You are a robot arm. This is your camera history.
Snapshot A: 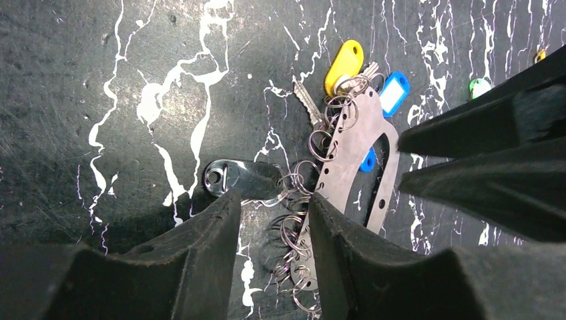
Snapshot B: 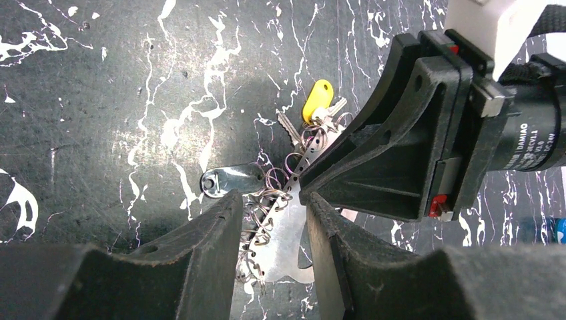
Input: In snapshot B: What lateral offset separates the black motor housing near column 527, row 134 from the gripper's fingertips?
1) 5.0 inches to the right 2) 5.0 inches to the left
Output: 1
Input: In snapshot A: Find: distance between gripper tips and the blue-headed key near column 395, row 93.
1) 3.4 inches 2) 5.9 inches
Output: 2
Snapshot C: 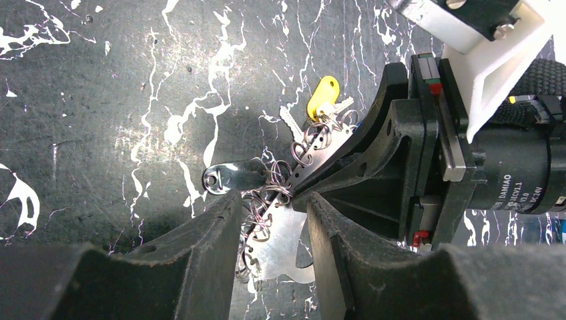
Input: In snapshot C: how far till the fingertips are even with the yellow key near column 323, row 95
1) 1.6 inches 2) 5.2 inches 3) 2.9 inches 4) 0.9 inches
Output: 2
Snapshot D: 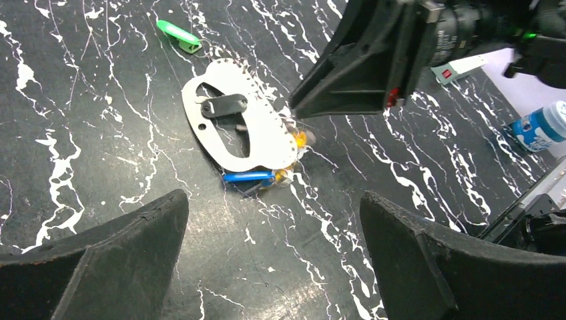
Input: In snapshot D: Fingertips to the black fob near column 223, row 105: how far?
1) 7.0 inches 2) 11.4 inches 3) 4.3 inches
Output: 1
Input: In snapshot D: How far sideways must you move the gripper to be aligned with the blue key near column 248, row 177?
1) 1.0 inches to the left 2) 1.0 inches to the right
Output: 1
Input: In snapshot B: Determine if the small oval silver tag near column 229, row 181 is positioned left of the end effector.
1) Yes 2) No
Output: 1
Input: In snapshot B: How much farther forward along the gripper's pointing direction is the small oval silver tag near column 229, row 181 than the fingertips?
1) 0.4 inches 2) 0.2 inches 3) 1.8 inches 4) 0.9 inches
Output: 3
